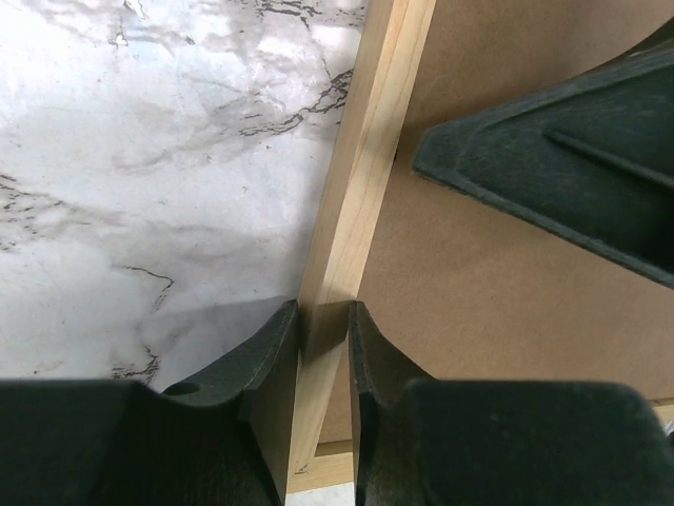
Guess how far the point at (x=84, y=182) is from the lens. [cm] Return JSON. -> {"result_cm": 11}
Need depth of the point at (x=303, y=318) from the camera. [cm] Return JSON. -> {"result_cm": 14}
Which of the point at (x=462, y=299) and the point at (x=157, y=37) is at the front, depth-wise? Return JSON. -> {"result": "point at (x=157, y=37)"}
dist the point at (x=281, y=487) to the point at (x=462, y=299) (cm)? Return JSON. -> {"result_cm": 11}
